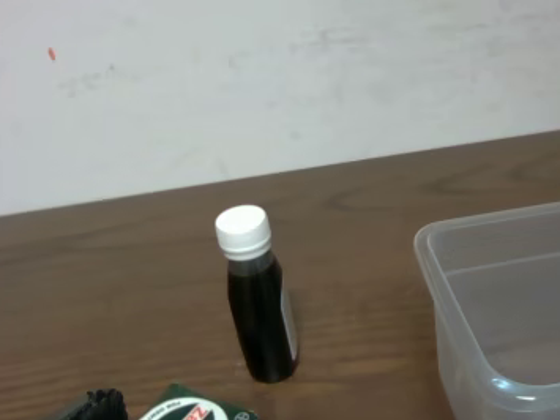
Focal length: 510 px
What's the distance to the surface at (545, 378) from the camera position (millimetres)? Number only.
297
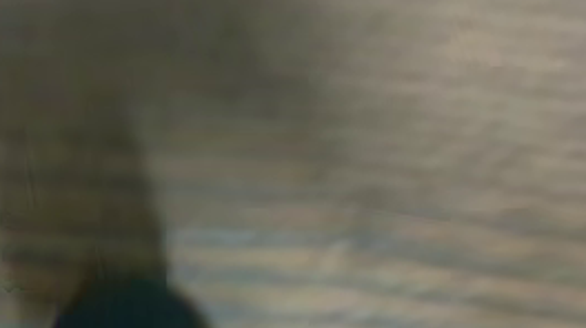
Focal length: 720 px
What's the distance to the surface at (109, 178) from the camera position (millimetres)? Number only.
180
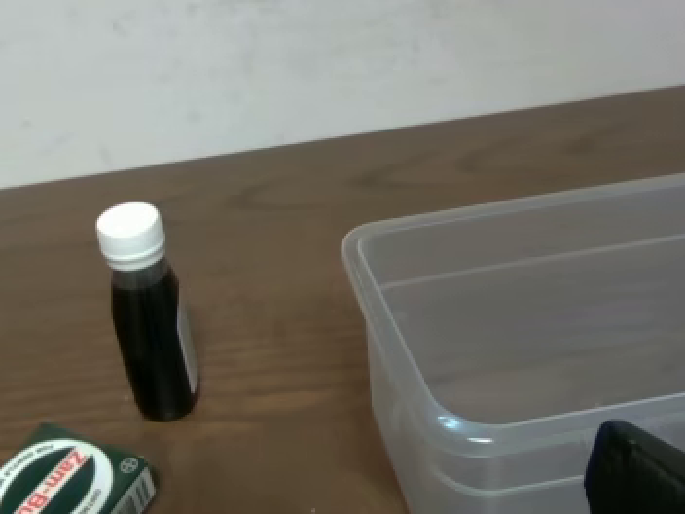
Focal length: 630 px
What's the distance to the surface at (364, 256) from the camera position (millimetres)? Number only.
312
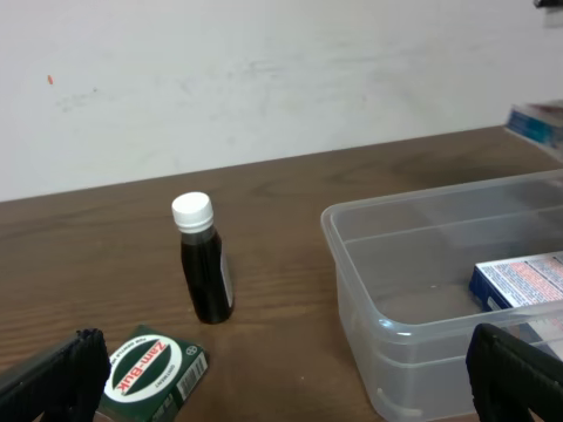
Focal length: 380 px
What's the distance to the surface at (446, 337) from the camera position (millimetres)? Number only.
204
